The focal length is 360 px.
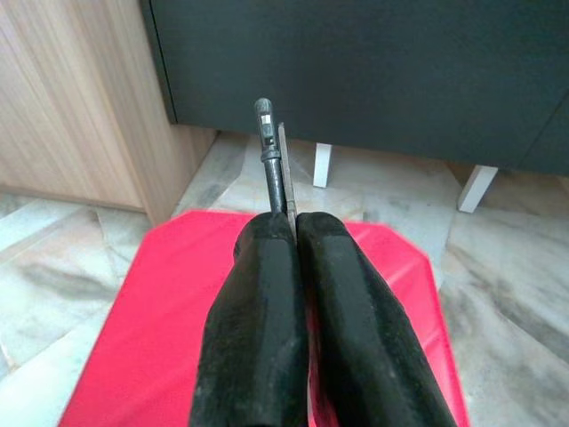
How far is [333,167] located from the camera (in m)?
1.061

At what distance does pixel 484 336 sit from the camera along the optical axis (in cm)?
71.4

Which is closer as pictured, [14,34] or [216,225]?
[216,225]

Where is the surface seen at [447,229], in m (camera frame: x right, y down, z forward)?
(0.417, 0.051, 0.896)

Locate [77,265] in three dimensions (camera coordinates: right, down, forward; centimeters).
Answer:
(-46.8, 12.8, 81.5)

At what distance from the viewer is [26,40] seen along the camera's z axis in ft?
1.835

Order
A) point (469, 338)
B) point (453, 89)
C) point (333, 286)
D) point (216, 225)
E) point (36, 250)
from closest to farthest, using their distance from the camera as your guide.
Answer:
1. point (333, 286)
2. point (216, 225)
3. point (453, 89)
4. point (469, 338)
5. point (36, 250)

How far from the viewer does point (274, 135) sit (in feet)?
0.347

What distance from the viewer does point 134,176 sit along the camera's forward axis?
74.6 cm

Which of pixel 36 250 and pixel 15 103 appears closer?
pixel 15 103

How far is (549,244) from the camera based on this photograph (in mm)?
870

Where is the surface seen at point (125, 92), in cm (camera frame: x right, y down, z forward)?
(-29.1, -21.7, 66.1)

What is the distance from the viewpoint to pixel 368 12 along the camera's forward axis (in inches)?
22.61

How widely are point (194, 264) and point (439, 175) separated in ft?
3.052

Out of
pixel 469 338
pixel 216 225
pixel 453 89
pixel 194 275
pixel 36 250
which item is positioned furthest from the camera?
pixel 36 250

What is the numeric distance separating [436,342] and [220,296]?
229 millimetres

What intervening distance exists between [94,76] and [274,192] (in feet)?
1.999

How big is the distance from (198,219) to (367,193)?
28.73 inches

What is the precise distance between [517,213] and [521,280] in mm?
216

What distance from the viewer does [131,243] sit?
2.814ft

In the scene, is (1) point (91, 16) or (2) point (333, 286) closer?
(2) point (333, 286)

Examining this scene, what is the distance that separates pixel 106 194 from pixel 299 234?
2.737 ft

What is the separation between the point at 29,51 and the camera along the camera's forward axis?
0.572 meters
